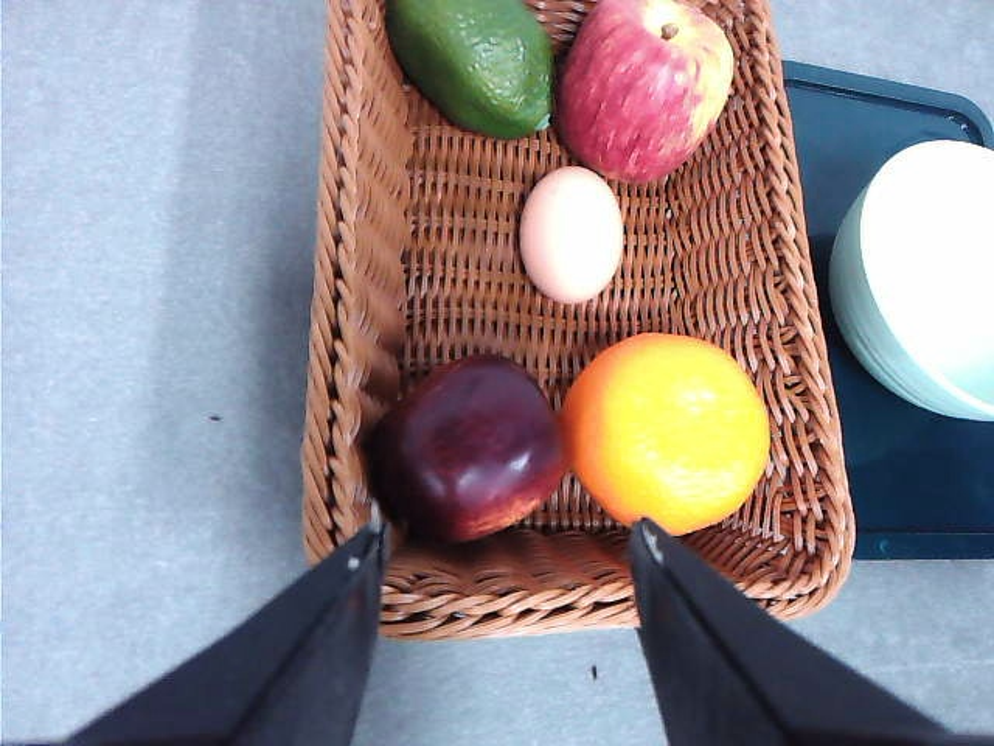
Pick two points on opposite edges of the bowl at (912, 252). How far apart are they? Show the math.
Physical size ~ 12.2 cm
Edge pixels: (911, 148), (911, 401)
Apparent size = 401 - 148 = 253 px
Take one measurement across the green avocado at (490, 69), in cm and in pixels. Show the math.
Physical size ~ 6.4 cm
Edge pixels: (404, 69), (552, 69)
Apparent size = 552 - 404 = 148 px
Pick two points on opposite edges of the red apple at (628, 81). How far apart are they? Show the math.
Physical size ~ 6.8 cm
Edge pixels: (569, 51), (713, 124)
Apparent size = sqrt((713 - 569)**2 + (124 - 51)**2) = 161 px
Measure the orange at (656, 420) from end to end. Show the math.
Physical size ~ 7.4 cm
Edge pixels: (602, 352), (730, 512)
Apparent size = sqrt((730 - 602)**2 + (512 - 352)**2) = 205 px
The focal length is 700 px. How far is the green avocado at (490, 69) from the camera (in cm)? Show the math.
Depth = focal length * physical size / apparent size = 700 * 6.4 / 148 = 30.3 cm
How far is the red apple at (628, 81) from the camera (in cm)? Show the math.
Depth = focal length * physical size / apparent size = 700 * 6.8 / 161 = 29.6 cm
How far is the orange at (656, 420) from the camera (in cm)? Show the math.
Depth = focal length * physical size / apparent size = 700 * 7.4 / 205 = 25.3 cm
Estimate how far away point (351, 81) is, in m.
0.261
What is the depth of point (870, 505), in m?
0.343
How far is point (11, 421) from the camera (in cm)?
25.9
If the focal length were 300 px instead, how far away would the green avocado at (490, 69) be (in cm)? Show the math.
Depth = focal length * physical size / apparent size = 300 * 6.4 / 148 = 13.0 cm
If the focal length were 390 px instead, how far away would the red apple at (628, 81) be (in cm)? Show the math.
Depth = focal length * physical size / apparent size = 390 * 6.8 / 161 = 16.5 cm
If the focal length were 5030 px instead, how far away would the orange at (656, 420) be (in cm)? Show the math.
Depth = focal length * physical size / apparent size = 5030 * 7.4 / 205 = 181.6 cm
